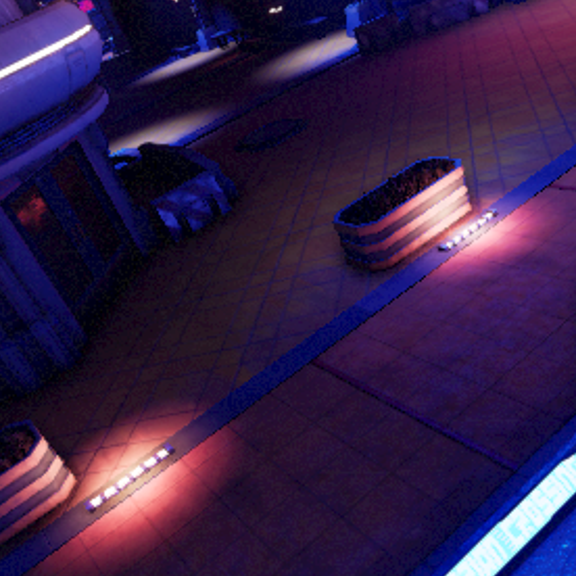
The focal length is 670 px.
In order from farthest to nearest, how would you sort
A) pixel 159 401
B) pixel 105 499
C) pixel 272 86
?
pixel 272 86, pixel 159 401, pixel 105 499

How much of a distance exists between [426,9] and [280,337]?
16.9 m

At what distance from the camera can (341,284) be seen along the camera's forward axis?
34.0ft

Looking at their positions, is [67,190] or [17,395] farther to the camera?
[67,190]

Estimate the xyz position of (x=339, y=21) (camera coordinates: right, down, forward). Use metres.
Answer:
(2.34, -11.07, 29.80)

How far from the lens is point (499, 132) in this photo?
43.8ft

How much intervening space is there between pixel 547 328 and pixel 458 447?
2.07 meters

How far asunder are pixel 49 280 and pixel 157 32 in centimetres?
3782

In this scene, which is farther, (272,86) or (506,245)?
(272,86)

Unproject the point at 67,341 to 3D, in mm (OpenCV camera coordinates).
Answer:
(-3562, 949, 11329)

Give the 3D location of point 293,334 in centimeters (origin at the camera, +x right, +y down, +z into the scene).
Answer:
(11, 72, 962)

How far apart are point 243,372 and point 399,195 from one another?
3.60 m

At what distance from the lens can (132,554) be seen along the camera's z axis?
700cm

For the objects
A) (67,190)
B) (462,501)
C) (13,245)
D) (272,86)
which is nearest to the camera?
(462,501)

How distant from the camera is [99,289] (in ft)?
42.2

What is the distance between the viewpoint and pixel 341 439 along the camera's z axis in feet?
24.0

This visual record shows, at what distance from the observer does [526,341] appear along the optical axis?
298 inches

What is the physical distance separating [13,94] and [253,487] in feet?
21.0

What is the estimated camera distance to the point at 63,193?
1268cm

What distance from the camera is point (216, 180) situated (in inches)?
607

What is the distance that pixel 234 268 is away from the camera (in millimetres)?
12373

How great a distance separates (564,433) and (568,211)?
4.62 m
